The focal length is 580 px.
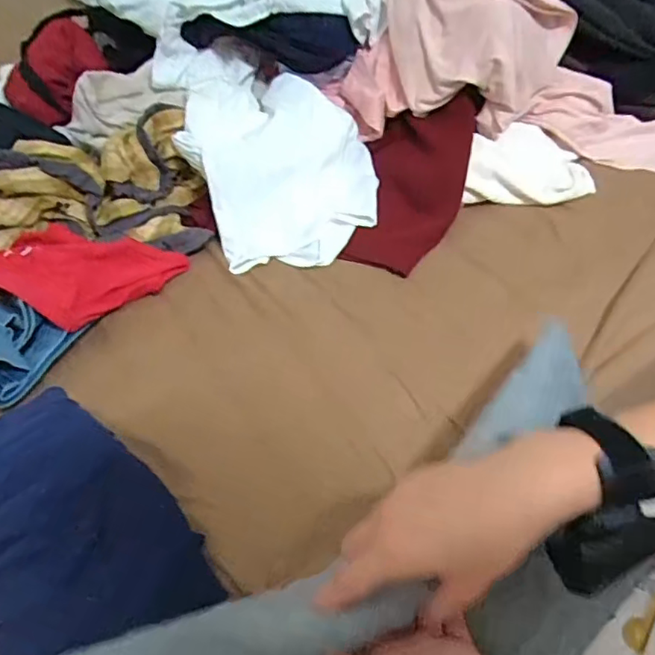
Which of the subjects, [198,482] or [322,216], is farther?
[322,216]

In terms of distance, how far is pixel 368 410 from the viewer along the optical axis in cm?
52.5

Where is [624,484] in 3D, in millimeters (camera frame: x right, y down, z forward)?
(159, 84, 311)

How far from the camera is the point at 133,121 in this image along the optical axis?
2.373ft

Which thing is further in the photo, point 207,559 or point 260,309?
point 260,309

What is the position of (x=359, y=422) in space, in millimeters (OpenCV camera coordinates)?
(29, 84, 516)

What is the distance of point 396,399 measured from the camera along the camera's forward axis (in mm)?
531

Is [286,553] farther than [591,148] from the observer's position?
No

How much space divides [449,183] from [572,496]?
1.519ft

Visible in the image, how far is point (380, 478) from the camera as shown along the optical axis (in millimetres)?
485

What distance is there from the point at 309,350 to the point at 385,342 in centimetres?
7.6

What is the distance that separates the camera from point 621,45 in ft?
2.406

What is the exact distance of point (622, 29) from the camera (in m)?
0.728

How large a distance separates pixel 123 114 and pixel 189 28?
134 mm

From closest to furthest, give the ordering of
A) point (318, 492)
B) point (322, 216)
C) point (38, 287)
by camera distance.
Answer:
point (318, 492)
point (38, 287)
point (322, 216)

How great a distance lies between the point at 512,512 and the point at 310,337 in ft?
1.015

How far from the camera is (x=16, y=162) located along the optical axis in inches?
26.13

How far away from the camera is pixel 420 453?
49.9 centimetres

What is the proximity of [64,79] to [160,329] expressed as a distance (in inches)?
16.14

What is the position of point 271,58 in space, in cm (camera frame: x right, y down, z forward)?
(-7.5, -35.6, 77.3)

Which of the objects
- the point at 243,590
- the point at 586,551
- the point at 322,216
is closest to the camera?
the point at 586,551

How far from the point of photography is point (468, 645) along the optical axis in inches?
14.62

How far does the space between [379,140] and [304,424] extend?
40.4cm
